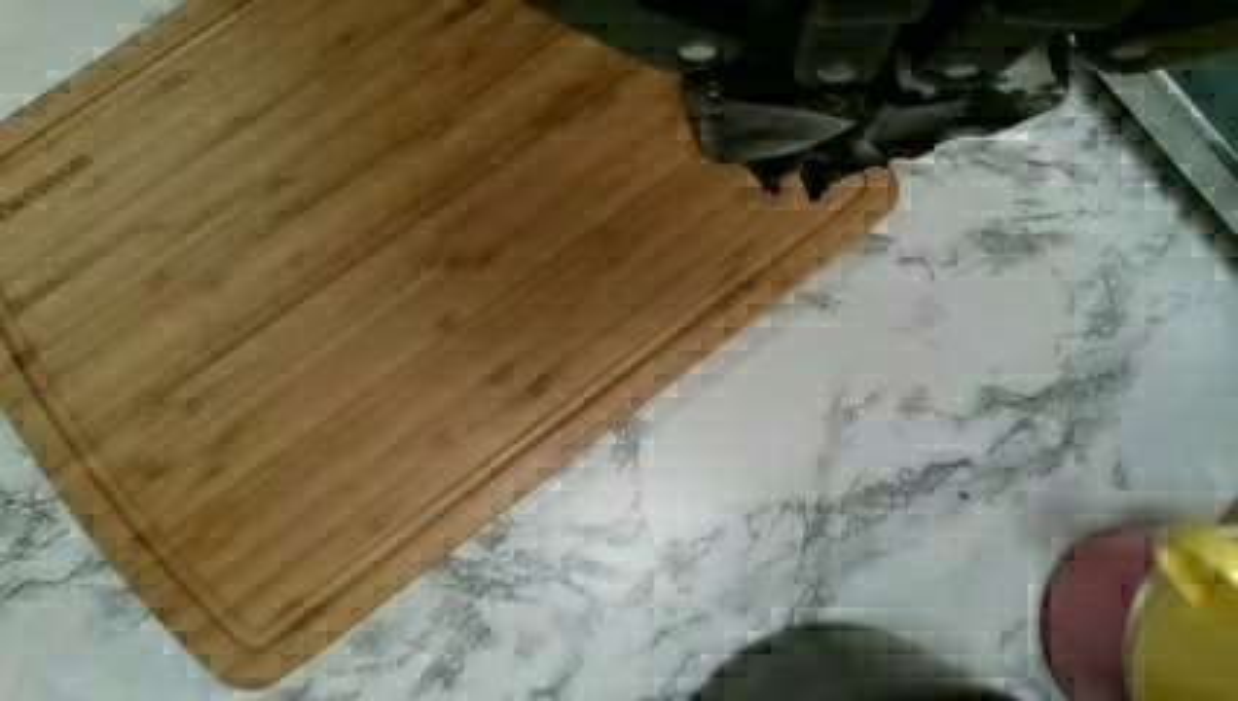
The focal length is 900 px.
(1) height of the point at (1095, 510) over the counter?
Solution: About 0.0 cm
